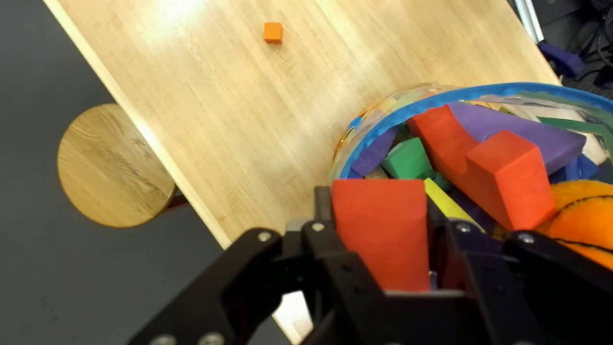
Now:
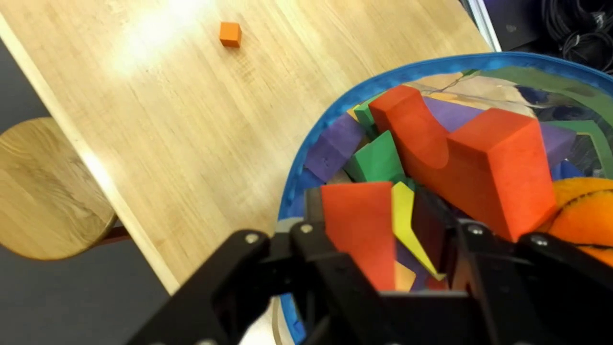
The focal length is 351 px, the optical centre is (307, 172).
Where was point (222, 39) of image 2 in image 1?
[266, 38]
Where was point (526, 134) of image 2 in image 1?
[528, 159]
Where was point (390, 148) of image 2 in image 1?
[419, 150]
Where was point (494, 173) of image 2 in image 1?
[501, 188]
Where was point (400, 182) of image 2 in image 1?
[428, 178]
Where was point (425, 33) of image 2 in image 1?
[458, 18]
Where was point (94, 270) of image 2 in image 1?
[154, 232]
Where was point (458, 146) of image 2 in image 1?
[473, 163]
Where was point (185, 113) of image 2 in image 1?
[236, 107]
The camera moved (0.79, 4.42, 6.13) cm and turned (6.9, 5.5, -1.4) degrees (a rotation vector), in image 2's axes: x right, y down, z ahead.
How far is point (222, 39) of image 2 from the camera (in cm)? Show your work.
In image 1: (266, 38)
Lens distortion: small
With the camera's turn undone = (266, 38) rotated by (-6.9, -5.5, 1.4) degrees = (236, 82)
Disparity in y = 82 - 39 = 43 px
Pixels from centre = 82 - 172 = -90 px
Depth = (focal length * move down - pixels from centre * move ahead) / disparity = (351 * 4.42 - (-90) * 6.13) / 43 = (1551.42 - (-551.7)) / 43 = 2103.12 / 43 = 48.9 cm
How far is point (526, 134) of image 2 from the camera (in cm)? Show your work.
In image 1: (528, 159)
Lens distortion: small
With the camera's turn undone = (528, 159) rotated by (-6.9, -5.5, 1.4) degrees = (484, 206)
Disparity in y = 206 - 134 = 72 px
Pixels from centre = 206 - 172 = 34 px
Depth = (focal length * move down - pixels from centre * move ahead) / disparity = (351 * 4.42 - 34 * 6.13) / 72 = (1551.42 - 208.42) / 72 = 1343 / 72 = 18.7 cm
